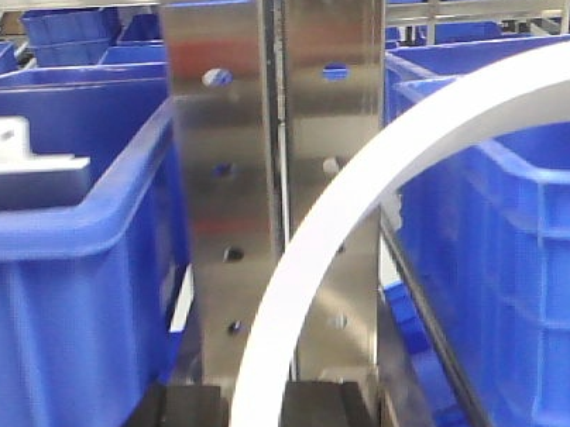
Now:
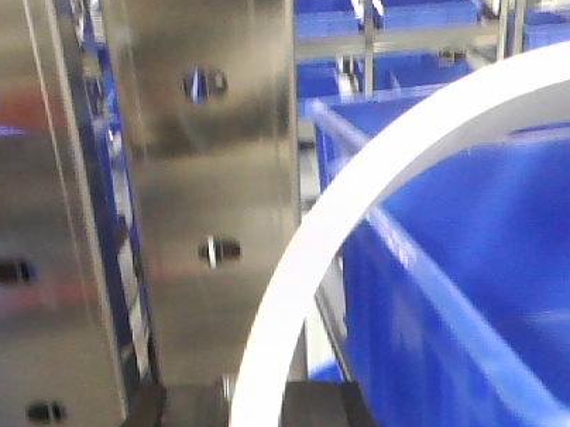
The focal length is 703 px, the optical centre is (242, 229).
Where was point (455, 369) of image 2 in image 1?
[478, 197]
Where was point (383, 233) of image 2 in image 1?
hidden
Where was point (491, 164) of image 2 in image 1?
hidden
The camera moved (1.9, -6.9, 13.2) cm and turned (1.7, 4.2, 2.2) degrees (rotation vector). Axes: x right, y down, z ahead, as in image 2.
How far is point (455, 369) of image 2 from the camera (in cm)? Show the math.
Match in image 1: (478, 197)
Lens distortion: small
Without the rotation = (478, 197) rotated by (-1.7, -4.2, -2.2) degrees = (421, 210)
Disparity in y = 210 - 369 = -159 px
Pixels from centre = 210 - 229 = -19 px
Depth = (focal length · move down - pixels from centre · move ahead) / disparity = (703 · (-6.9) - (-19) · 13.2) / (-159) = (-4850.7 - (-250.8)) / (-159) = -4599.9 / (-159) = 28.9 cm
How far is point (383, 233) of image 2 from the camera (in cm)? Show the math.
Match in image 1: hidden, so can't triangulate
Depth by eye ≈ 39.3 cm
